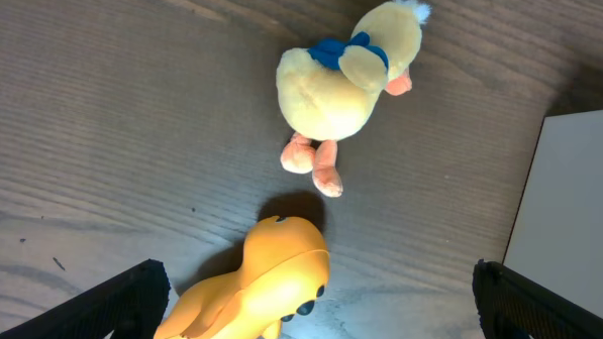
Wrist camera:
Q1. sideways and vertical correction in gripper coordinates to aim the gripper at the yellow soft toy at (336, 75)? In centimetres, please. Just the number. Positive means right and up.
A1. 1.2, 3.1

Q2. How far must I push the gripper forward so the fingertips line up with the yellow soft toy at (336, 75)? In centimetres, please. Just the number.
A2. 13.9

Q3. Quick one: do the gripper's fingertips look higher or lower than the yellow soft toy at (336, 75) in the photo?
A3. lower

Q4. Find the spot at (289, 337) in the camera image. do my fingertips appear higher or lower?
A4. higher

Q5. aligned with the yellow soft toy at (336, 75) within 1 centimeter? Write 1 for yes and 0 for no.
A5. 0

